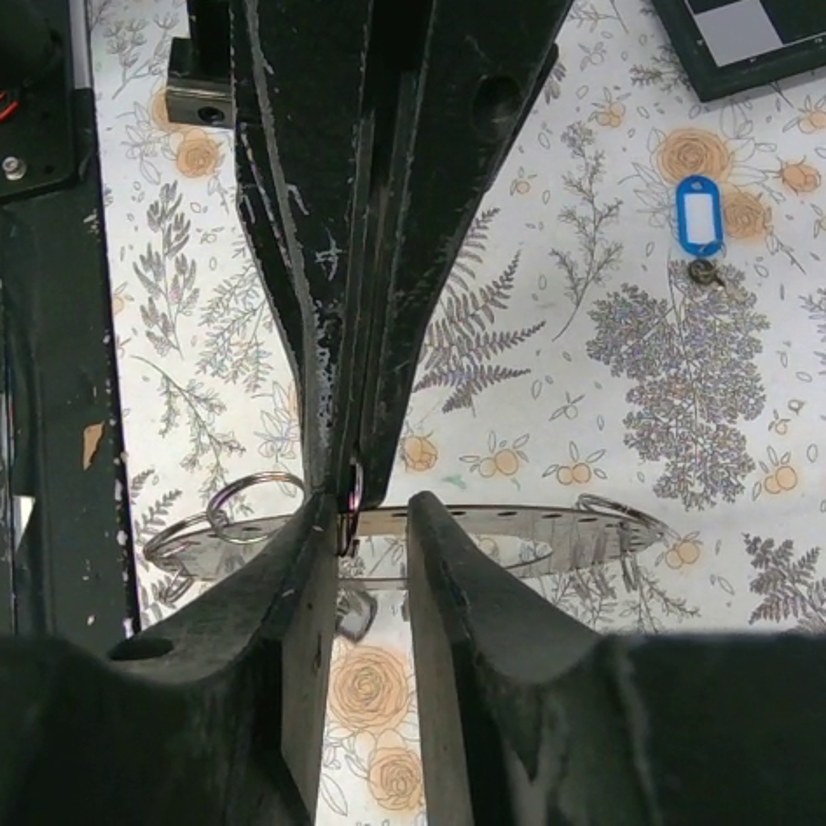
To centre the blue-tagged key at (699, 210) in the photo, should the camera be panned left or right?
Right.
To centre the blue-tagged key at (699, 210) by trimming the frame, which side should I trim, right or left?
Left.
